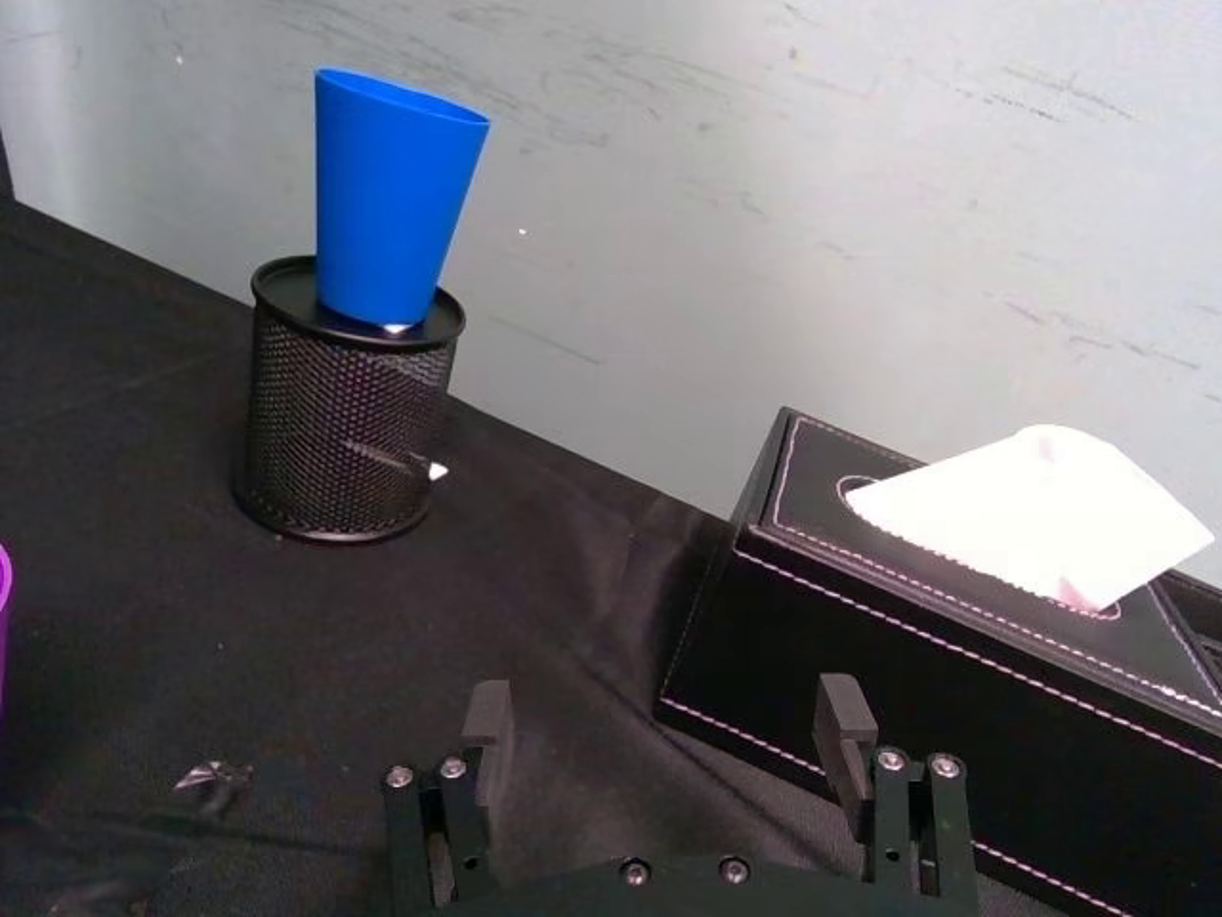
Prompt: Would the blue cup at pixel (401, 148) make it through a 1.1 inches-wide passage? Reply YES or NO.
Response: NO

Prompt: If you measured the blue cup at pixel (401, 148) with a tape, what would you get along its longest side (inches)?
Response: ~3.7 inches

Prompt: depth of the blue cup at pixel (401, 148)
(in inches)
Response: ~10.0 inches

